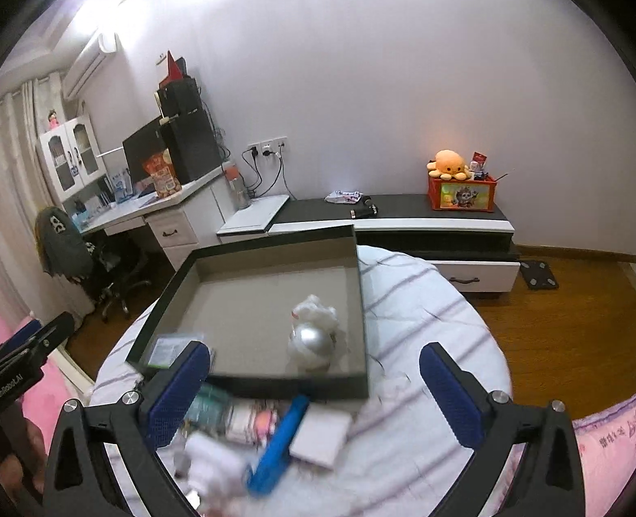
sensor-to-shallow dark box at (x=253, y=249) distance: 392 mm
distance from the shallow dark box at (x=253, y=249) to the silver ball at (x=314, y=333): 209 mm
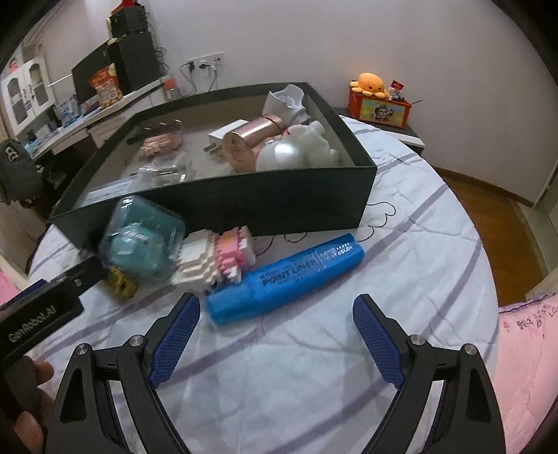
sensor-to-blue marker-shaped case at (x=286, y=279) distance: 121 mm
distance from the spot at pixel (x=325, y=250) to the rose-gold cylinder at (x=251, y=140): 111 mm
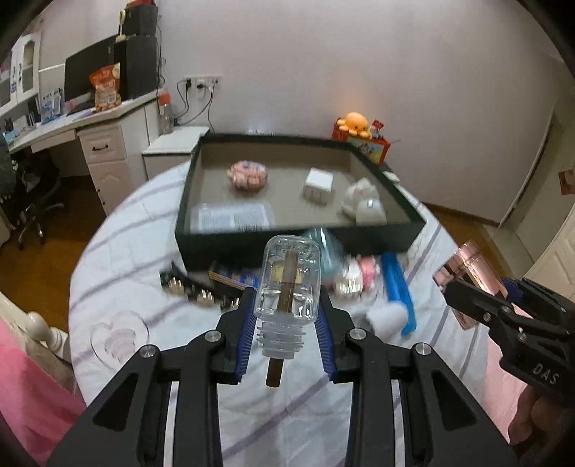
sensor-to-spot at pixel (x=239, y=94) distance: 1123 mm
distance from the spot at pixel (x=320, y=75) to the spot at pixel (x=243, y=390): 1436 mm
